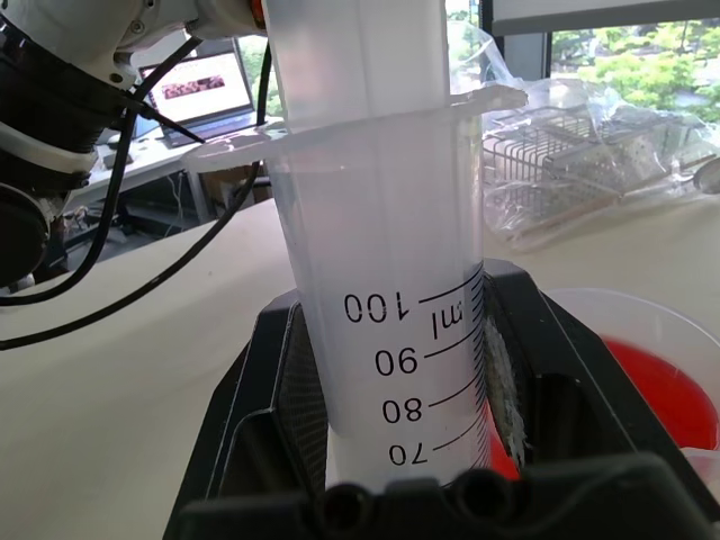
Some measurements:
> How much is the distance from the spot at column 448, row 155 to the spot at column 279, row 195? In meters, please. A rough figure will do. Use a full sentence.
A string stretched from the spot at column 448, row 155 to the spot at column 279, row 195 would measure 0.03 meters.
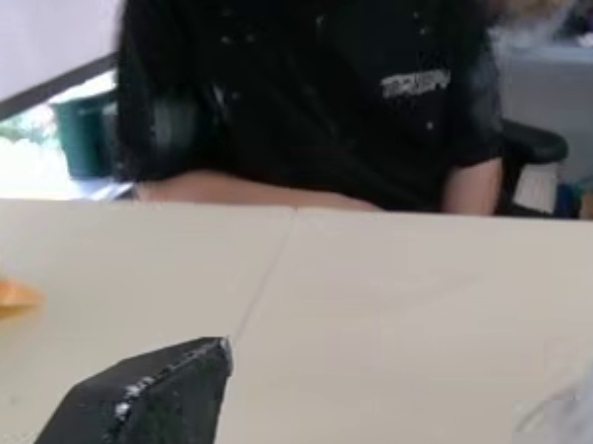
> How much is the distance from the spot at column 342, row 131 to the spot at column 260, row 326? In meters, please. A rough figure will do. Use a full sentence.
A string stretched from the spot at column 342, row 131 to the spot at column 260, row 326 would measure 0.45 meters.
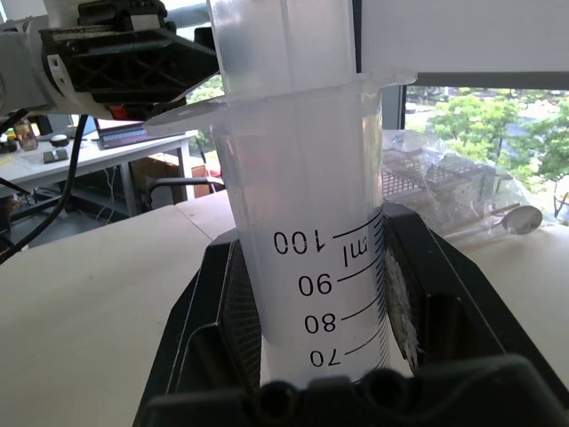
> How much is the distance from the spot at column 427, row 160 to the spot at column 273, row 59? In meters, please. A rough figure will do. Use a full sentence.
A string stretched from the spot at column 427, row 160 to the spot at column 273, row 59 would measure 0.39 meters.
